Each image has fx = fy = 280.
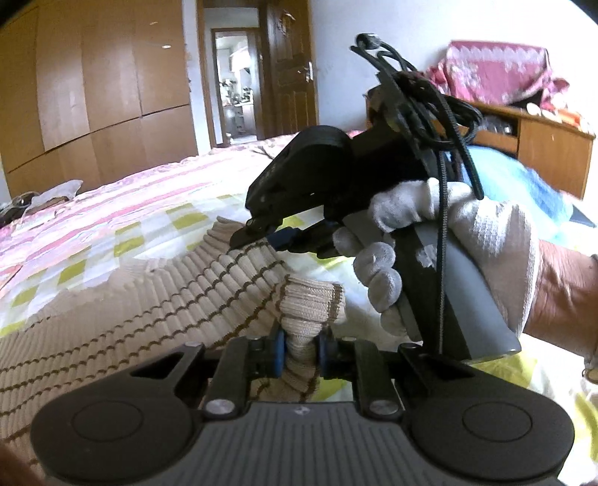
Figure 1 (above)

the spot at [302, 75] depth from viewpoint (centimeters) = 222.2
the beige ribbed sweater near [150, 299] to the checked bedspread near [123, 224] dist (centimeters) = 35.3
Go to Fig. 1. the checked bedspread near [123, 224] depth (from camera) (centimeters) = 50.2
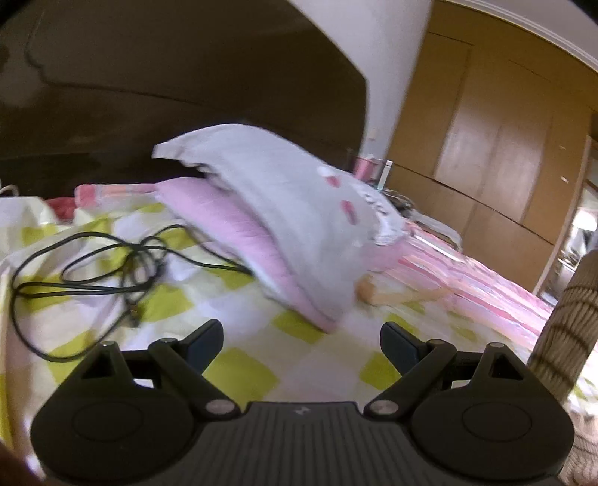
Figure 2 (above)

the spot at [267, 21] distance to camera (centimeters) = 54.3
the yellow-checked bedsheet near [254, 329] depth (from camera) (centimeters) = 26.8
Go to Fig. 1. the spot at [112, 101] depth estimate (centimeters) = 148.3
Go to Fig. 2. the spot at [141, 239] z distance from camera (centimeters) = 32.8
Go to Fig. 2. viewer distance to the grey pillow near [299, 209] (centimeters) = 34.1
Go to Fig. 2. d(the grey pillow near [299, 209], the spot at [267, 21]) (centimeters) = 62.2
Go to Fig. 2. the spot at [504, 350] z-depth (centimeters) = 7.6
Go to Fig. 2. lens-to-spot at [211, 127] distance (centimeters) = 39.9
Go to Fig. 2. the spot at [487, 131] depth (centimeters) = 169.0
